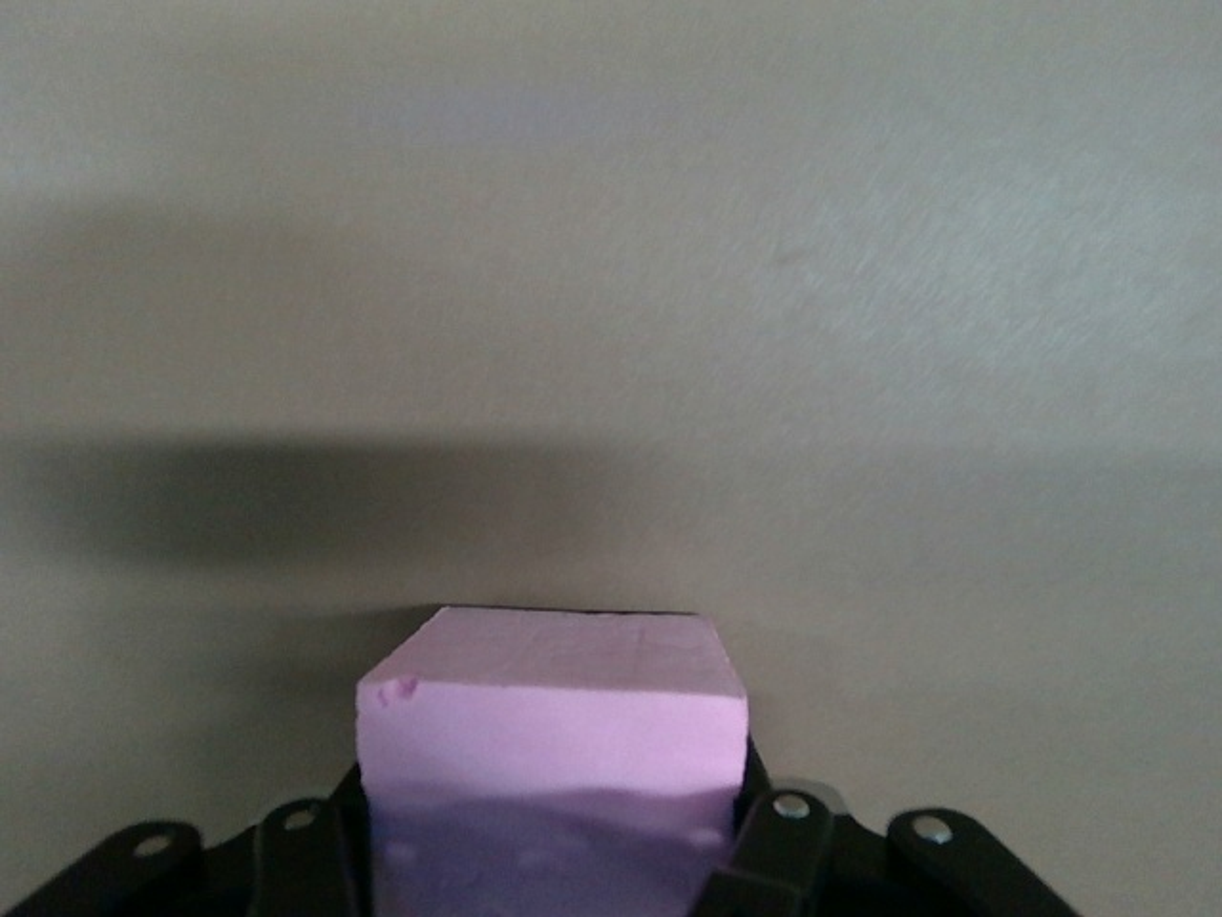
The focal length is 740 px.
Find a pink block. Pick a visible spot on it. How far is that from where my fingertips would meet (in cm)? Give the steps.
Where the fingertips would meet: pixel (566, 730), depth ≈ 16.4 cm
Pink block: pixel (554, 755), depth ≈ 11.5 cm
Ahead = object depth - fingertip depth = 11.5 - 16.4 = -4.9 cm
Right of the fingertips ≈ 0.1 cm
Down from the fingertips ≈ -1.4 cm
Straight-line distance = sqrt(ahead^2 + right^2 + down^2) = sqrt((-4.9)^2 + 0.1^2 + (-1.4)^2) = 5.1 cm
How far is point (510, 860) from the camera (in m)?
0.119
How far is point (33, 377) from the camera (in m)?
0.176
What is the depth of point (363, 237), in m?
0.169
